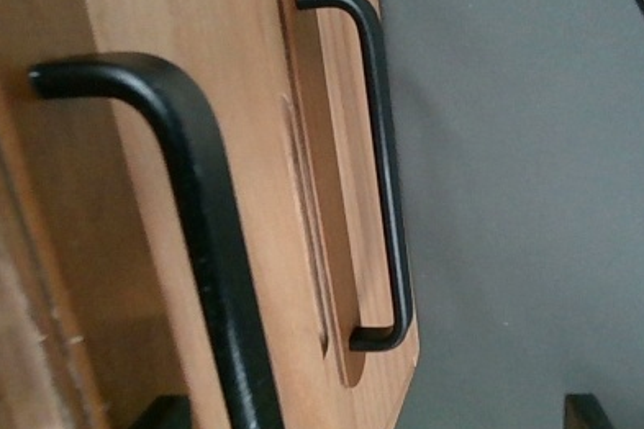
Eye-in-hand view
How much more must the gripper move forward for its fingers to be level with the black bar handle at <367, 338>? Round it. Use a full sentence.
The fingertips would draw level with the black bar handle at <367, 338> after a forward move of 0.15 metres.
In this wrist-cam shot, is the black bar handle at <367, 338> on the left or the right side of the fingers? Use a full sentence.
Aligning the TCP with the black bar handle at <367, 338> requires a shift to the left.
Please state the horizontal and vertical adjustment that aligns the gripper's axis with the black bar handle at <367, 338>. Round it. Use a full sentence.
The in-plane displacement from the gripper axis to the black bar handle at <367, 338> amounts to 0.01 metres left and 0.04 metres down.
